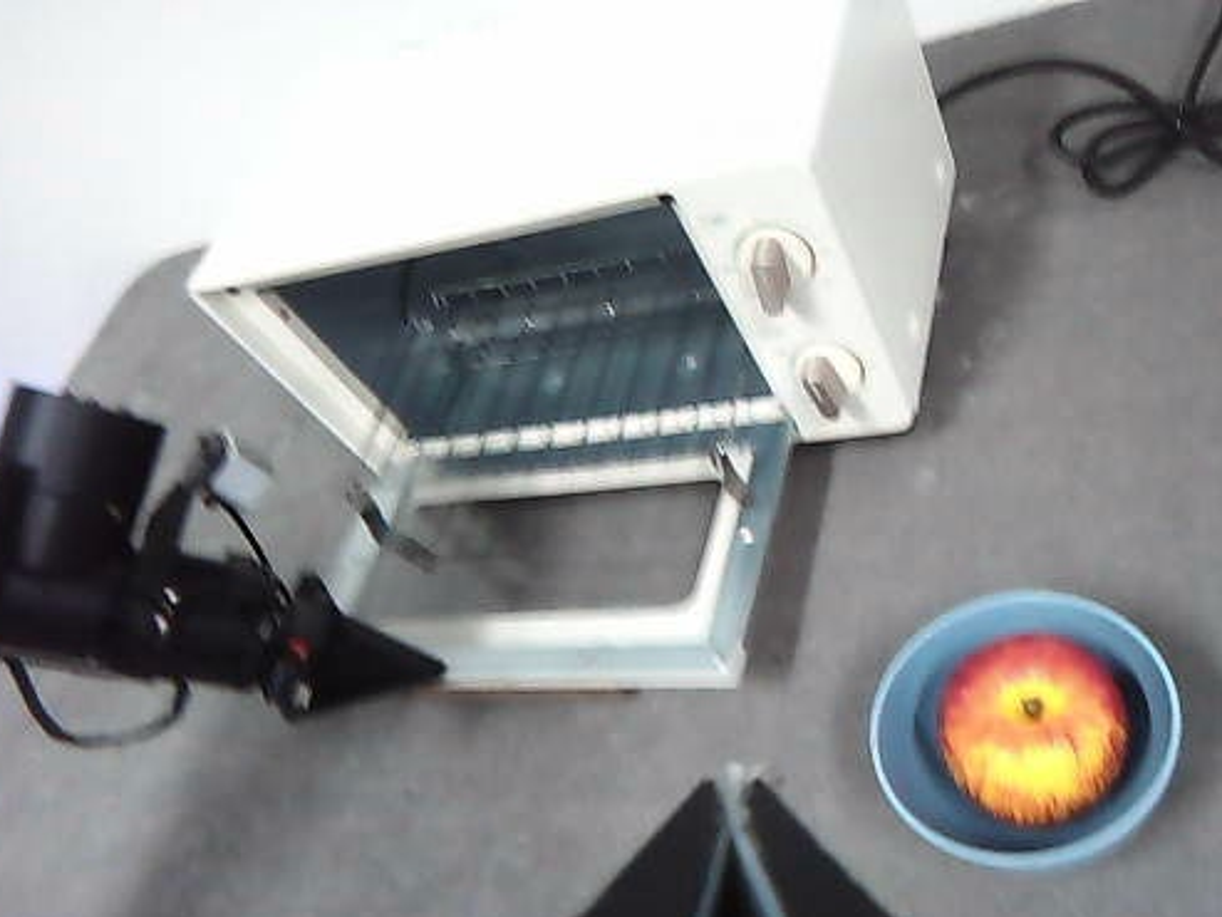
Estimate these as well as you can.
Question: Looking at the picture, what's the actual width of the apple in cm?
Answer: 7.3

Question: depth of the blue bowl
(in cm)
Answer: 47.0

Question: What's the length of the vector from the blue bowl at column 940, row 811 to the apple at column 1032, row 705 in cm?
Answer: 6.2

